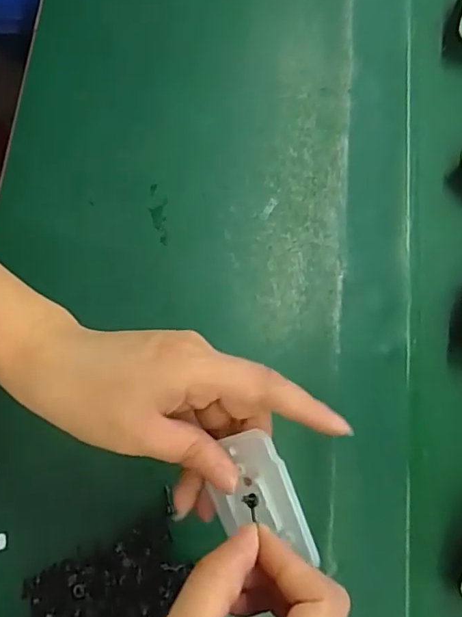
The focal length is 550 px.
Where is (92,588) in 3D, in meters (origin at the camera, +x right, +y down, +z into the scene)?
(-0.081, 0.163, 0.316)

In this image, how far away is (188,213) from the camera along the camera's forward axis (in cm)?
39.1

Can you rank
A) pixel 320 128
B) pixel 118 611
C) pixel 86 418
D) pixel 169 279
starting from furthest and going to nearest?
pixel 320 128, pixel 169 279, pixel 118 611, pixel 86 418

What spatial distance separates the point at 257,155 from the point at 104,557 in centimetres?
29.5

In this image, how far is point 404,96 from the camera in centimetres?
41.7

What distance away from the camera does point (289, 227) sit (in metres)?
0.397

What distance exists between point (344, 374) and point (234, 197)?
0.149m

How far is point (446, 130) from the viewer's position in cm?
44.9

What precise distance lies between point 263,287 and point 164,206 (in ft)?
0.297

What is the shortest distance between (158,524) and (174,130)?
0.280 metres

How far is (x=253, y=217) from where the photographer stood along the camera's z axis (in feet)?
1.292

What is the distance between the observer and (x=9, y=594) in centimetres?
31.7

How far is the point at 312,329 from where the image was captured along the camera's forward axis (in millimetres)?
379

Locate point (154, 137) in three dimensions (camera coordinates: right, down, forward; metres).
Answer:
(-0.059, -0.130, 0.412)

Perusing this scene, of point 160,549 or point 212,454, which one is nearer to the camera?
point 212,454

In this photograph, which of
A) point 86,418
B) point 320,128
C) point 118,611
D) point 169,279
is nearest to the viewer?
point 86,418

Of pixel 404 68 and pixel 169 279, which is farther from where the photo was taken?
pixel 404 68

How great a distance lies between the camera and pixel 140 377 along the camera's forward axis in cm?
23.6

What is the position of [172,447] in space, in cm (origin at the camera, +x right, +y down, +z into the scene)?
(-2.7, 6.4, 25.1)

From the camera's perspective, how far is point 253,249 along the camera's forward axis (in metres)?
0.390

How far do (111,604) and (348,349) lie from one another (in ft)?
0.709

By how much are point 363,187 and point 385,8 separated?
15.8 centimetres

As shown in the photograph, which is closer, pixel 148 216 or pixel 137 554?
pixel 137 554
